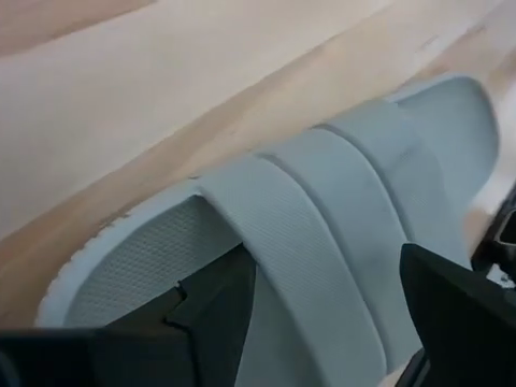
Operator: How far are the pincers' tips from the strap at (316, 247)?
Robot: 6 millimeters.
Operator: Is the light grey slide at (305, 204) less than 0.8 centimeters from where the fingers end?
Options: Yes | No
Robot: No
